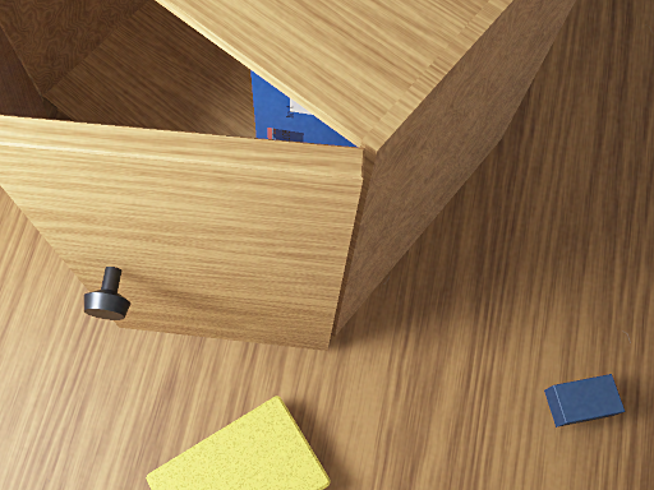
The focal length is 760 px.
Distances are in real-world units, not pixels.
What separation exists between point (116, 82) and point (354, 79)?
1.321 feet

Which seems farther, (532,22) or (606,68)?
(606,68)

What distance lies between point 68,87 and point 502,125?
37.2cm

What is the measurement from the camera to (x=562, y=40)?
703 mm

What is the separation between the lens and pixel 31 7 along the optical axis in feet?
1.867

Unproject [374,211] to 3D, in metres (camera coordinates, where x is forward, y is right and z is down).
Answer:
(0.388, 0.024, -0.017)

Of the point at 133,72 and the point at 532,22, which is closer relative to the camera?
the point at 532,22

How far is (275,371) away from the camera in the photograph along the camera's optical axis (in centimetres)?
58.5

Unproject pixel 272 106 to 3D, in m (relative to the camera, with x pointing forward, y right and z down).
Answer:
(0.543, -0.039, -0.100)

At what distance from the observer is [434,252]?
2.051 feet

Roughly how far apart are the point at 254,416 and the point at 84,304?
17.0 centimetres

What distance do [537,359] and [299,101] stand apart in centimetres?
36.0

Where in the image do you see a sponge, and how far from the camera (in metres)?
(236,482), 0.530 metres

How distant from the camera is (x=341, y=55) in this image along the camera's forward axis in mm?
321

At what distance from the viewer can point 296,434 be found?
1.782 ft

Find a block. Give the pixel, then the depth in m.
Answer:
(584, 400), 0.566 m

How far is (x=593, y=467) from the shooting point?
1.878 feet

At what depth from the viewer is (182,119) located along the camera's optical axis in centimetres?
64.9
